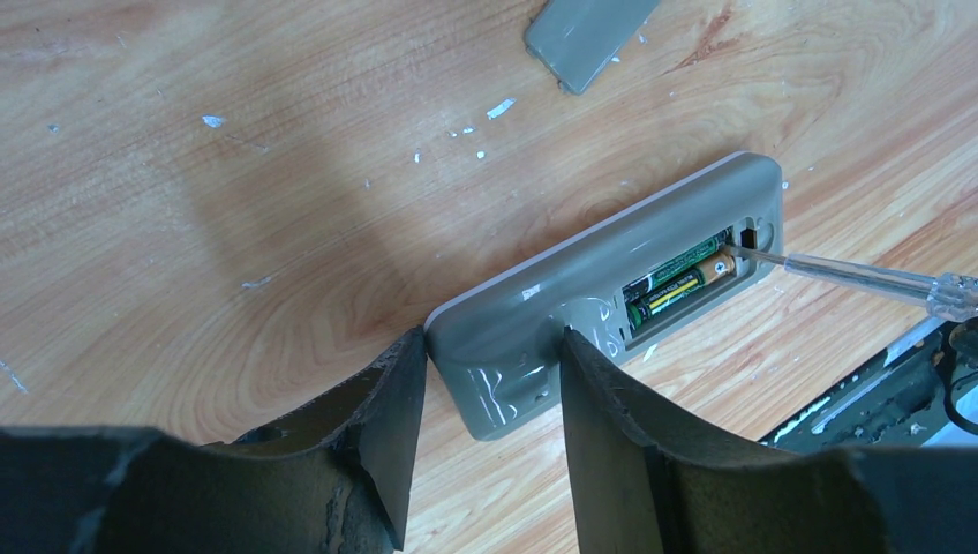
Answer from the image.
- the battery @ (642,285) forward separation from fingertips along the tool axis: 1.7 centimeters
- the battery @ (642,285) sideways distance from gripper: 4.7 centimeters right
